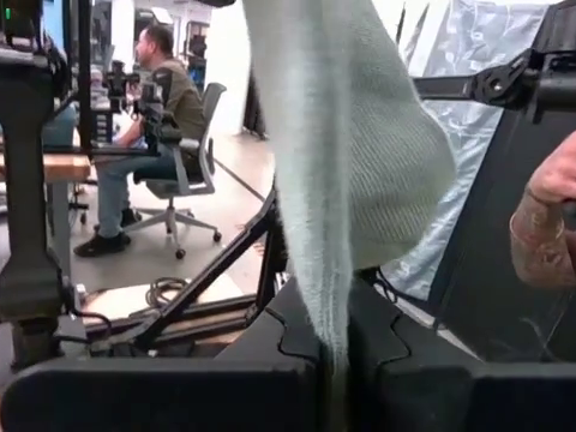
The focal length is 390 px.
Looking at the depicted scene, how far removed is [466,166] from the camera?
2177mm

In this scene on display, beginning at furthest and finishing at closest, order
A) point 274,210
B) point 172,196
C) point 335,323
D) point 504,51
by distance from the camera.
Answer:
point 172,196
point 504,51
point 274,210
point 335,323

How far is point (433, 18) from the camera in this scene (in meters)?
2.201

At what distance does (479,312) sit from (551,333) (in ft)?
1.202

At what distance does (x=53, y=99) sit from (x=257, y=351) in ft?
1.735

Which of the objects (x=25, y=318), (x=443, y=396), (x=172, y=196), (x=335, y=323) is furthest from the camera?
(x=172, y=196)

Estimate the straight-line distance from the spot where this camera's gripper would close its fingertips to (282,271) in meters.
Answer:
0.650

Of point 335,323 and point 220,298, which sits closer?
point 335,323

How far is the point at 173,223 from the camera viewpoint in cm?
291.1

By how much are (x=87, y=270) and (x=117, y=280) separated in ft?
0.707

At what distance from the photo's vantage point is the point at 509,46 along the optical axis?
190.1 cm

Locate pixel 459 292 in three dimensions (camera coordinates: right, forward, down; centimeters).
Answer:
(98.4, 222.7, 43.9)

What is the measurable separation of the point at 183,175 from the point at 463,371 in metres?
2.550

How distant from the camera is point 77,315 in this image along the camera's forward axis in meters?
0.617

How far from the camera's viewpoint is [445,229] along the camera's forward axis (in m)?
2.268

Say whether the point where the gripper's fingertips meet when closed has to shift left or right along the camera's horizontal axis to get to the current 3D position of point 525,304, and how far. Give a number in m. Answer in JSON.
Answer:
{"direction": "right", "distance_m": 1.165}

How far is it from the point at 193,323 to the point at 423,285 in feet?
6.576

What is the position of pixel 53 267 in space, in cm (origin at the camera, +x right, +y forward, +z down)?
(-31.0, 50.8, 6.7)

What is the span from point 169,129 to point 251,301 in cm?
132.0

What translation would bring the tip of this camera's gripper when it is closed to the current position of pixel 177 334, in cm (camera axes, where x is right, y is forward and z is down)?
(-20.5, 57.1, 18.8)

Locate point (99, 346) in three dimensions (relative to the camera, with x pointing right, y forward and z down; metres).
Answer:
(-0.292, 0.593, 0.201)

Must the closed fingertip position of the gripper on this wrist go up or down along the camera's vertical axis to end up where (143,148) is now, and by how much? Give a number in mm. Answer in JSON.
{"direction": "up", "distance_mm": 370}

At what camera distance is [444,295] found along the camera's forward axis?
2321 millimetres

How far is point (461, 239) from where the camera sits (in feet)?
7.272

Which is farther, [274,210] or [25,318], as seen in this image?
[274,210]

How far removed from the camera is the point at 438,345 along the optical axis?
0.063m
